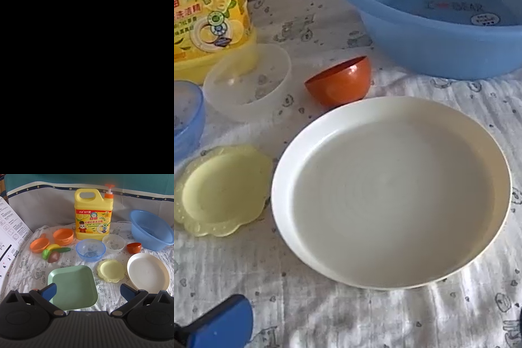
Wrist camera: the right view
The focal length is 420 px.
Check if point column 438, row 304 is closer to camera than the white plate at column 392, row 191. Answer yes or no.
yes
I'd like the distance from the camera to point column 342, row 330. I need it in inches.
10.5 in
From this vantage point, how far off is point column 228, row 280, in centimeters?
30.2 cm
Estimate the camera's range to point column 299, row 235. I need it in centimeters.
32.1 cm
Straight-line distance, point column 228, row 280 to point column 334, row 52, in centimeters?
27.6 cm
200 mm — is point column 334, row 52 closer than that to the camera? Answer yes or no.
no
